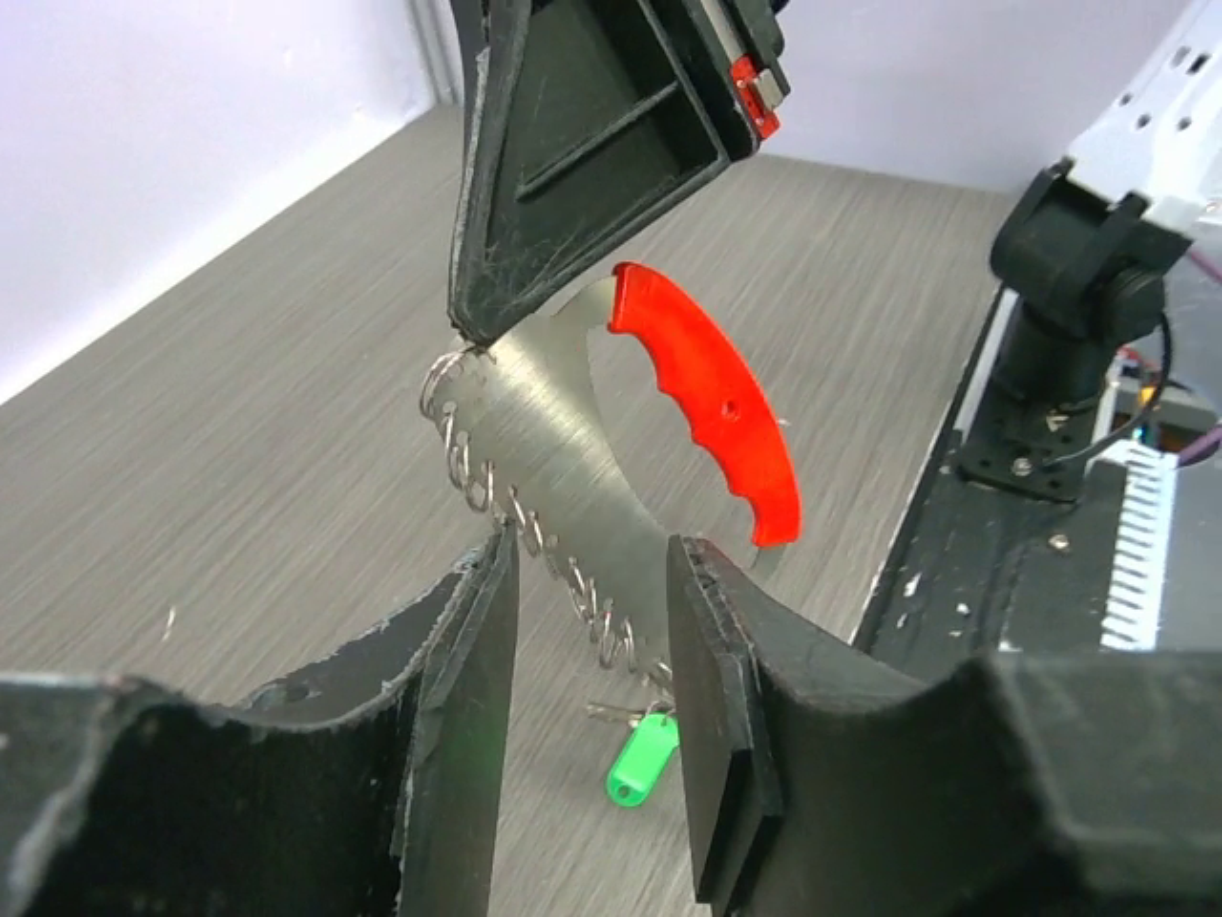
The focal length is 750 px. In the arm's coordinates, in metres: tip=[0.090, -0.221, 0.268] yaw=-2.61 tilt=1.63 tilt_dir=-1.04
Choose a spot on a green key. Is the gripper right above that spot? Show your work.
Green key: pixel (638, 768)
Spot straight below the gripper: (668, 887)
Offset right in the picture ≈ -0.011 m
Offset up in the picture ≈ 0.052 m
Picture right, in the arm's axes = (cos(yaw), sin(yaw)) = (cos(-2.61), sin(-2.61)) = (-0.862, -0.507)
Picture up, in the arm's axes = (-sin(yaw), cos(yaw)) = (0.507, -0.862)
Move = offset right * picture right + offset up * picture up = -0.011 * (-0.862, -0.507) + 0.052 * (0.507, -0.862) = (0.036, -0.039) m
New position = tip + move = (0.090, -0.221) + (0.036, -0.039) = (0.126, -0.260) m
Distance to move = sqrt(0.036^2 + (-0.039)^2) = 0.053 m
Lined up (within 0.02 m)? 0.053 >= 0.02, so no
